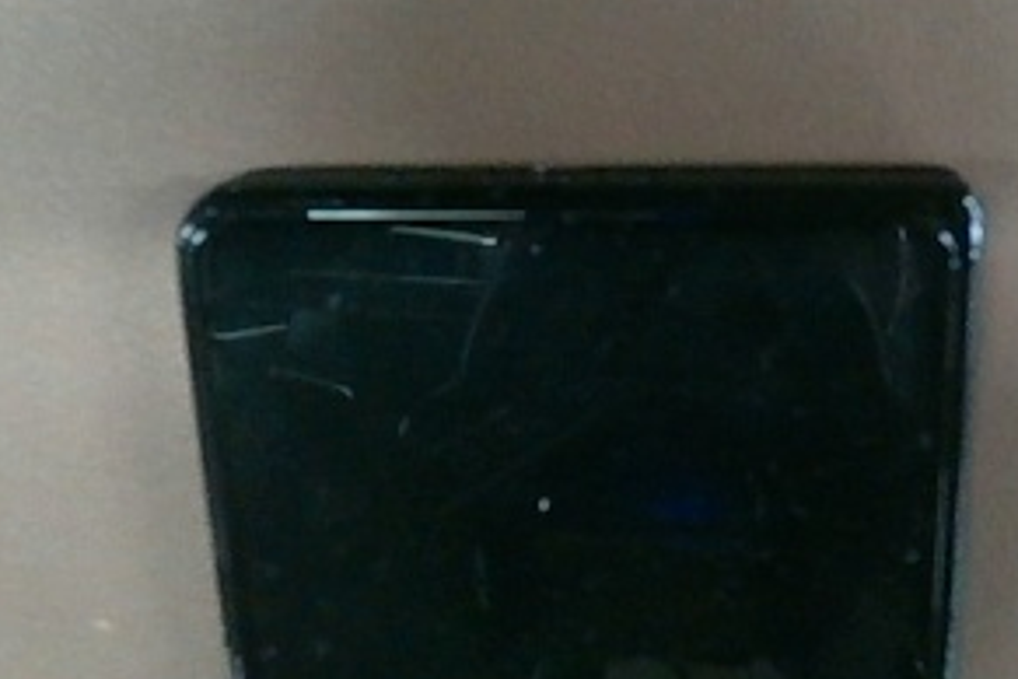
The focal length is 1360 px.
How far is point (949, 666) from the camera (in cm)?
13.2
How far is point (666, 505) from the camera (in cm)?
12.5
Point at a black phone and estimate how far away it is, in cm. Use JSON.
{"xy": [578, 449], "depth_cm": 12.4}
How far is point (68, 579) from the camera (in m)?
0.139
